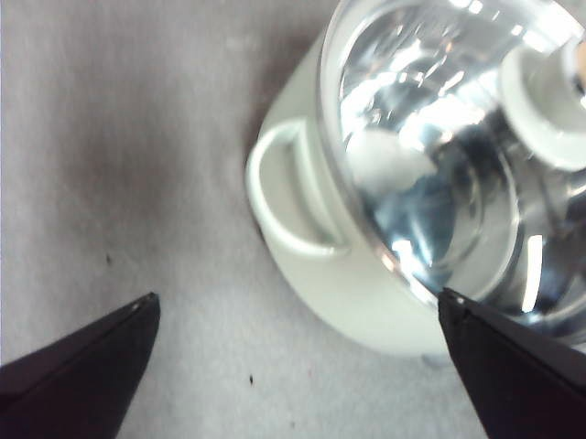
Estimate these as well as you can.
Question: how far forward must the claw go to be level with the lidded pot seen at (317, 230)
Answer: 75 mm

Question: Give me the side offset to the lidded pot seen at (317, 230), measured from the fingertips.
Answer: Right 9 mm

